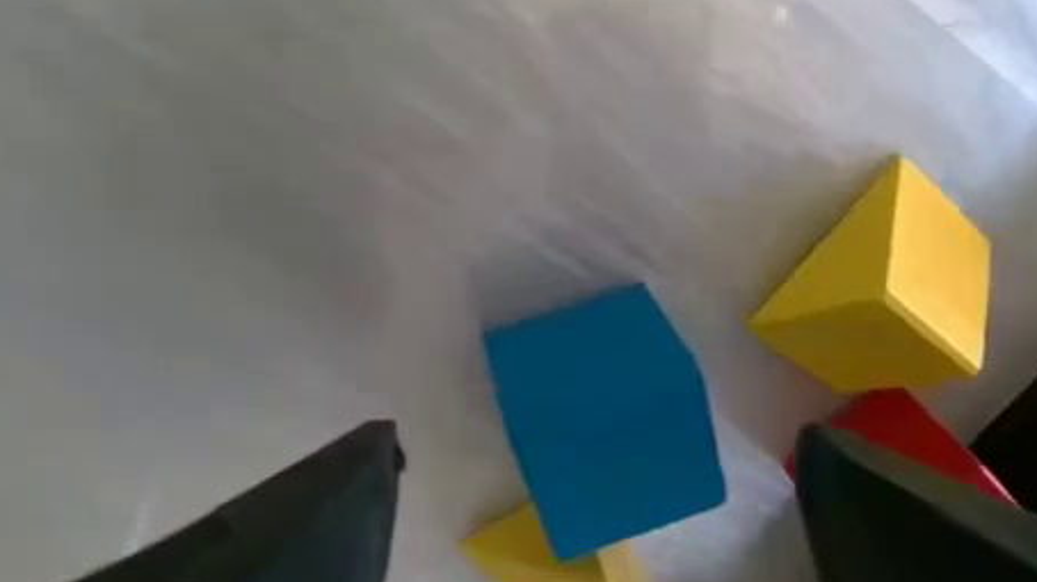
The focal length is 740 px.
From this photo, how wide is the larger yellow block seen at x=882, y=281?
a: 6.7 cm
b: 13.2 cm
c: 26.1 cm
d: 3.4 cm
d
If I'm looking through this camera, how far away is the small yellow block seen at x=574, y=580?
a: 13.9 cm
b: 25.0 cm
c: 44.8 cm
a
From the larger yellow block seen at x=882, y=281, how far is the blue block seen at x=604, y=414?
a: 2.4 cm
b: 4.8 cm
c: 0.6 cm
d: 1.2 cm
b
